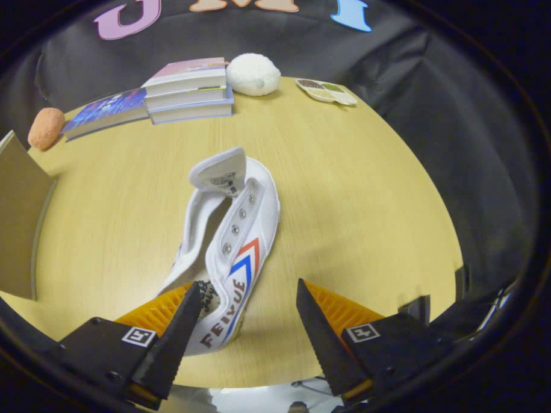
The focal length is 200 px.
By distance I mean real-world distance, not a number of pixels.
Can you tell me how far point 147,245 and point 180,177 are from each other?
0.122 metres

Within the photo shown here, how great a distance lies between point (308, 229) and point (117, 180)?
299 mm

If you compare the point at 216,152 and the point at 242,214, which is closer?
the point at 242,214

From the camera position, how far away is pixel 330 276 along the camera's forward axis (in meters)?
0.217

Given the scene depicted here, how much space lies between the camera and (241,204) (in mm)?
181

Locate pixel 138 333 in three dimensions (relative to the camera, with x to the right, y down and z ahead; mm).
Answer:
(-62, 69, 56)

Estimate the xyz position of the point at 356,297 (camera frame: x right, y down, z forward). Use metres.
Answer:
(0.104, 0.126, 0.206)

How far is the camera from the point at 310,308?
0.111 m

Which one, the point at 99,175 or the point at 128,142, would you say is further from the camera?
the point at 128,142

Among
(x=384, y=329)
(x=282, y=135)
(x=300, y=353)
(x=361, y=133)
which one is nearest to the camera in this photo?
(x=384, y=329)

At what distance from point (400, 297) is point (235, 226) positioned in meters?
0.254

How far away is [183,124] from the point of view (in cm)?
33.3

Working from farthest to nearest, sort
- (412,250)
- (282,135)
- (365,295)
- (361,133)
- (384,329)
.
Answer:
1. (361,133)
2. (282,135)
3. (412,250)
4. (365,295)
5. (384,329)

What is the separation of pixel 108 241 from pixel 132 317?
17.5cm

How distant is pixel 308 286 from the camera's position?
0.134 m

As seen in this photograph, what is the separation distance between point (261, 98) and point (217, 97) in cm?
14.6

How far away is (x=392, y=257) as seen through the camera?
24.3 centimetres

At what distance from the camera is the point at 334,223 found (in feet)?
0.850

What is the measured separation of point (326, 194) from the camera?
0.934 ft

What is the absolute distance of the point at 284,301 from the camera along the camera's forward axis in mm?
194

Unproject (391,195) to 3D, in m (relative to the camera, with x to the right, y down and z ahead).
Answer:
(0.208, -0.024, 0.308)

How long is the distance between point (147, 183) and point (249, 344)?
279 millimetres

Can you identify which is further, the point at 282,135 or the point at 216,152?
the point at 282,135
